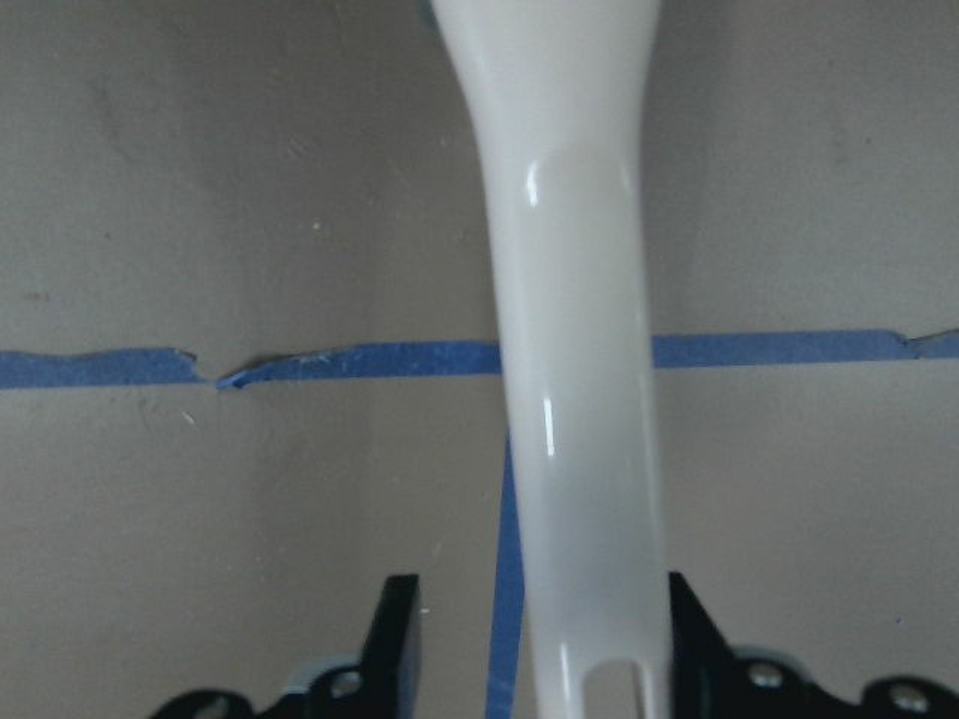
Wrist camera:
Query: How far is the white brush handle @ [550, 71] from the end effector fingertips? Tell me briefly.
Result: Measured from the fingertips, the white brush handle @ [550, 71] is 11.7 cm away.
